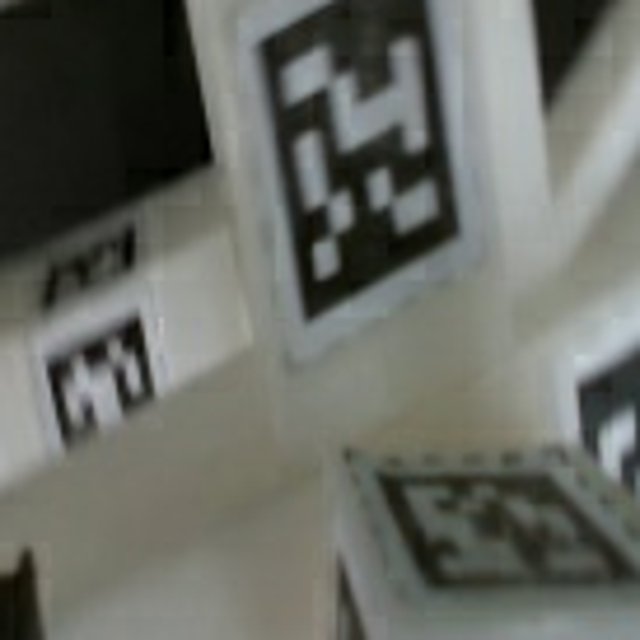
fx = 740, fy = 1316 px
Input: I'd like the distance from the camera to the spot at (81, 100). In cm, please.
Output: Seen from the camera, the spot at (81, 100) lies at a depth of 18.6 centimetres.
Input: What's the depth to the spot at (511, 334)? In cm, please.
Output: The camera depth at the spot at (511, 334) is 10.7 centimetres.
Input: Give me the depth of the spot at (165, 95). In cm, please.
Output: The camera sees the spot at (165, 95) at a depth of 18.5 centimetres.
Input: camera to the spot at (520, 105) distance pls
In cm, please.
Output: Measured from the camera, the spot at (520, 105) is 10.1 centimetres away.
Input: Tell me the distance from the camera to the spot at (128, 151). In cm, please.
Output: Seen from the camera, the spot at (128, 151) lies at a depth of 18.9 centimetres.
